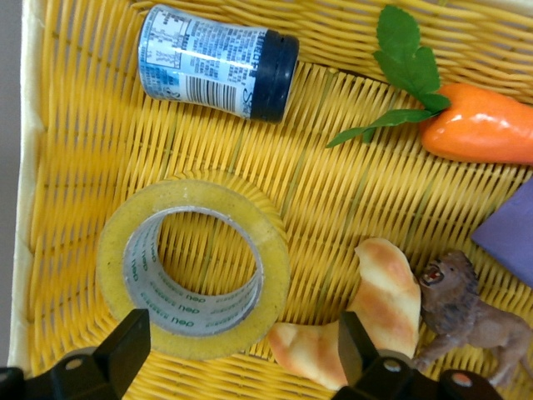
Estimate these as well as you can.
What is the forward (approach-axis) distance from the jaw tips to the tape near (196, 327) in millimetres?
The tape: 36 mm.
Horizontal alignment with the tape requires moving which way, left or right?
I'm going with left.
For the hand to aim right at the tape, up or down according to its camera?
It has to go down to point at the tape.
